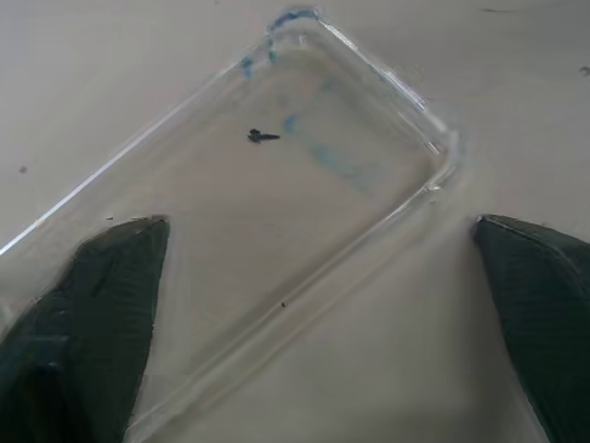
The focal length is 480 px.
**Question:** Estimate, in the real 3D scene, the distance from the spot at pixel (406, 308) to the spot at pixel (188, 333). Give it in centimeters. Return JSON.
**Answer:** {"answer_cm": 4.5}

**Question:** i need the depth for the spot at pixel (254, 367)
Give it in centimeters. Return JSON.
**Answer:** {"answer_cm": 9.7}

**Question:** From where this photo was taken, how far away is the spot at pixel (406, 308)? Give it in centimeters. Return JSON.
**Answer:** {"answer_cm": 9.7}

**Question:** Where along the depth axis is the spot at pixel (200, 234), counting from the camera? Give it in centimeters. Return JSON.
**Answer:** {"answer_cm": 10.8}

